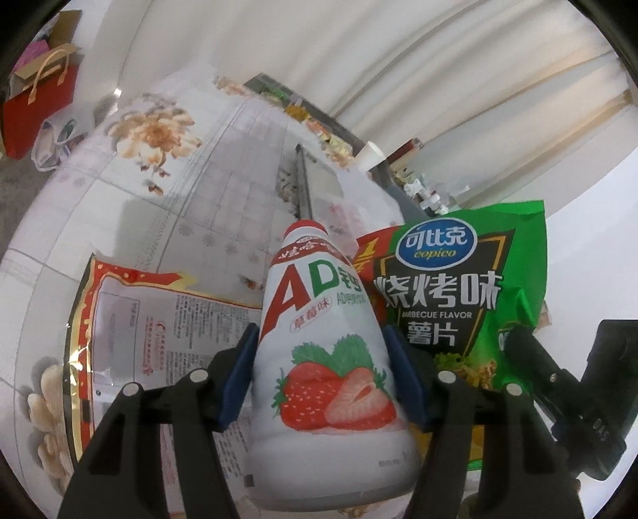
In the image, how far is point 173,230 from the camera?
7.63 inches

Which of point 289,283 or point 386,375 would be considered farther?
point 289,283

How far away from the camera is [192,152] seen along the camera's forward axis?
241mm

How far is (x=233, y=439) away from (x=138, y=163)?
0.872 ft

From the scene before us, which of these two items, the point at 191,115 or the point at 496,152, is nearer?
the point at 191,115

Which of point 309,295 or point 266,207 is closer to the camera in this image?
point 309,295

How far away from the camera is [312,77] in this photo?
708mm

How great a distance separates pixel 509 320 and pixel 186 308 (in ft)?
0.67

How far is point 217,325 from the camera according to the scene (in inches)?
7.21

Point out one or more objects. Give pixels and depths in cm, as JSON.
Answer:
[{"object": "strawberry milk bottle", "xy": [323, 351], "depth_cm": 8.5}]

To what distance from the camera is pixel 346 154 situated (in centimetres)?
53.7

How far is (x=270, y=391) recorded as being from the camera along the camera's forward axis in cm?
8.0

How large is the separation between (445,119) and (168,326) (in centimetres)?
127.4

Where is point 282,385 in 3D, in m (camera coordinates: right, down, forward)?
(-0.012, 0.040, 0.079)

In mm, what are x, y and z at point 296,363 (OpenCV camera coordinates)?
(-8, 34, 84)

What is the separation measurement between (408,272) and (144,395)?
139 mm

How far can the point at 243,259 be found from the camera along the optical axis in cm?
23.5

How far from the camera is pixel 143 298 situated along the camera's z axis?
0.14 metres
